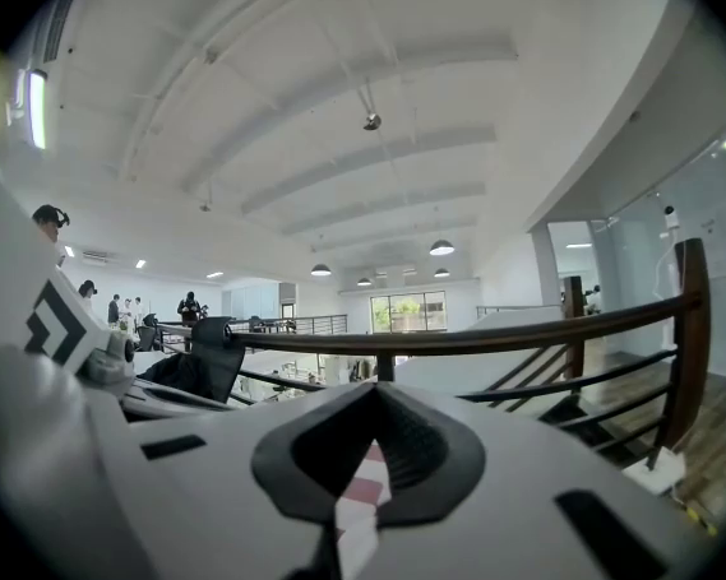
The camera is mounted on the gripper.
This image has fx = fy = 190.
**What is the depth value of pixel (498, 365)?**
1577 mm.

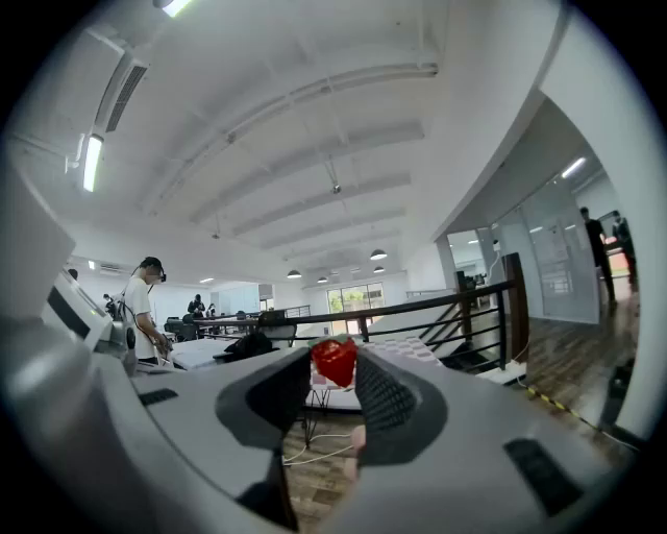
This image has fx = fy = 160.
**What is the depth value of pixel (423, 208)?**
3356 mm.

